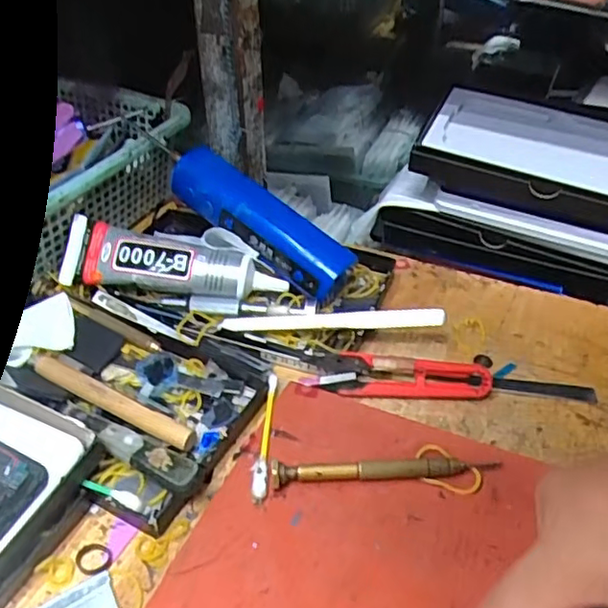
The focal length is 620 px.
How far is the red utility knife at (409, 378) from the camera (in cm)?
33.6
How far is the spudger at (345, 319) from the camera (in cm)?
35.7
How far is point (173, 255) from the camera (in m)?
0.367
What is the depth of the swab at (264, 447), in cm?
31.1
